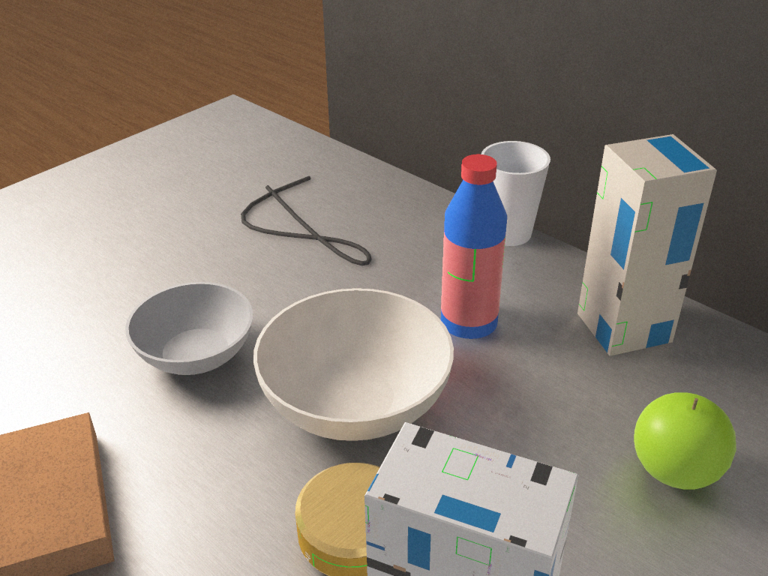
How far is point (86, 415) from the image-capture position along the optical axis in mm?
703

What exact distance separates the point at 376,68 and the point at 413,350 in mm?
671

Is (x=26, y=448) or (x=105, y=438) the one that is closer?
(x=26, y=448)

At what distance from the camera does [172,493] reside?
674 mm

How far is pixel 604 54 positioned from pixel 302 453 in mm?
626

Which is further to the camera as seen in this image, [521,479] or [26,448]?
[26,448]

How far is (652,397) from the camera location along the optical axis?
0.753 metres

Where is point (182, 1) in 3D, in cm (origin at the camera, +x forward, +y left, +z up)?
(407.6, 96.0, 136.4)

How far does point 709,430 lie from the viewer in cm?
63.3

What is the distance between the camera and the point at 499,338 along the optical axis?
817 millimetres

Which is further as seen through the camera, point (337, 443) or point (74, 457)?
point (337, 443)

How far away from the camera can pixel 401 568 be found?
1.601 feet

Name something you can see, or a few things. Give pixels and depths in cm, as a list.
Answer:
- bottle (473,252): 75.6 cm
- box (643,241): 72.1 cm

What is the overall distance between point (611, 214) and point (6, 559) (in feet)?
1.788

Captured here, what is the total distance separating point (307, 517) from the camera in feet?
2.005

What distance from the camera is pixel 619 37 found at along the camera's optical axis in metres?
1.007

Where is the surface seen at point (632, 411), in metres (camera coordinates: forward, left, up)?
(0.740, -0.215, -0.107)

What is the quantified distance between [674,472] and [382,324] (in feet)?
0.935
